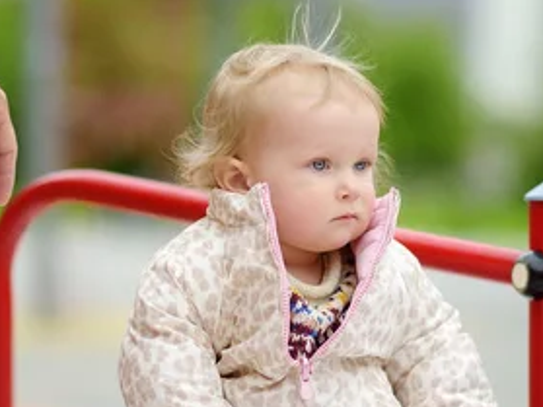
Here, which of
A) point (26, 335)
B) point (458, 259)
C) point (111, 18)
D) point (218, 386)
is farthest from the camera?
point (111, 18)

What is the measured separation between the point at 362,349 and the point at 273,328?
0.37ft

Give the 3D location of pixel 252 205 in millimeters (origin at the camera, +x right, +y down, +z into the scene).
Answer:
(-20, 2, 3015)

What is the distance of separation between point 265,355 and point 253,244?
12 cm

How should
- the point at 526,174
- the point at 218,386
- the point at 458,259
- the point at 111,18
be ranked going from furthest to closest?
the point at 526,174, the point at 111,18, the point at 458,259, the point at 218,386

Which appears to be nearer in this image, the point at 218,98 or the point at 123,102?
the point at 218,98

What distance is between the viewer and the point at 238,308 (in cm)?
300

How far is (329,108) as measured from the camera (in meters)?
3.01

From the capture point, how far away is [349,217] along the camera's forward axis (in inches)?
120

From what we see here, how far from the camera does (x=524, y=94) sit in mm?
53139

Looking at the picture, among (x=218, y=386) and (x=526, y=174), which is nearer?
(x=218, y=386)

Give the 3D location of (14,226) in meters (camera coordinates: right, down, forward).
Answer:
(-0.32, 0.03, 3.73)

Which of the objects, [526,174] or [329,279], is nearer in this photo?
[329,279]

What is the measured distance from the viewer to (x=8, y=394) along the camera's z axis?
3.79 m

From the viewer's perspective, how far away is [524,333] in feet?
45.8

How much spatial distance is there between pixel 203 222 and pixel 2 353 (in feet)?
2.33

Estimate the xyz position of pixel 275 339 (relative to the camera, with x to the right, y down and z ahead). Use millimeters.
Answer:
(4, 136, 2964)

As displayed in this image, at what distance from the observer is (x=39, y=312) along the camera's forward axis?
571 inches

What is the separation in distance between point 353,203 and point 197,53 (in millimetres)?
32602

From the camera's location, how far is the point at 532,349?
3322 mm

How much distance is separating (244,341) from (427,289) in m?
0.27

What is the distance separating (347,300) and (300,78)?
23 cm

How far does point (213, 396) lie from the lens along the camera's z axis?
9.51 ft
